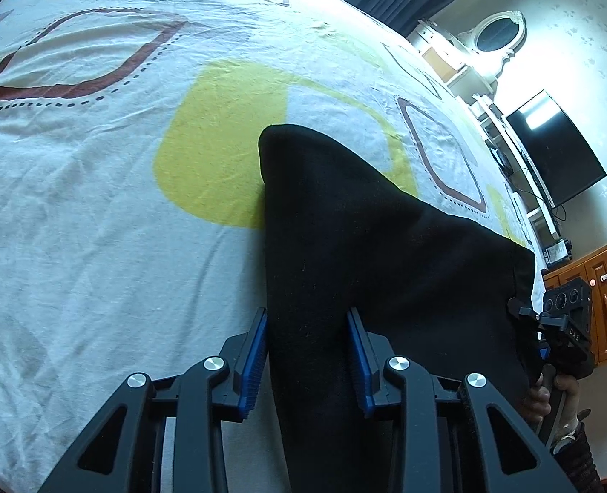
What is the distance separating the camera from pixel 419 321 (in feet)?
0.48

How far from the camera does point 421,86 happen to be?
57.8cm

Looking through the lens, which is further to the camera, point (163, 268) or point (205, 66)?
point (205, 66)

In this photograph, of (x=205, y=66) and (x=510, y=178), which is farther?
(x=510, y=178)

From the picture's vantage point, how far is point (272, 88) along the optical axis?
0.21 metres

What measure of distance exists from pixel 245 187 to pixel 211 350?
3.79 inches

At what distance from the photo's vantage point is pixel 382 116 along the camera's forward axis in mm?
312

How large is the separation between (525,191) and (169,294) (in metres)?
1.95

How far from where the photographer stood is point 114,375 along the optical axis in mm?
82

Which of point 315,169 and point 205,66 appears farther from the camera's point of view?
point 205,66

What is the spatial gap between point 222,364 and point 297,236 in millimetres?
65

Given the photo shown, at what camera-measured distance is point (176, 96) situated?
157 mm

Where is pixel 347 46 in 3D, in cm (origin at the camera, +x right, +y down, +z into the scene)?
(8.7, -40.4, 41.3)

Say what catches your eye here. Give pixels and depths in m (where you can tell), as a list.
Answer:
- television (555, 148)
- bed sheet (95, 186): 0.106 m
- wooden cabinet (606, 288)
- black pants (363, 246): 0.128 m

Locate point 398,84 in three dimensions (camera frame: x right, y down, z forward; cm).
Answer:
(19.5, -33.9, 44.6)

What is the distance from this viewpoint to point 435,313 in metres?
0.15

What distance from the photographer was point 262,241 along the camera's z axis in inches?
5.80

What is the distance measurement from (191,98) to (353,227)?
154mm
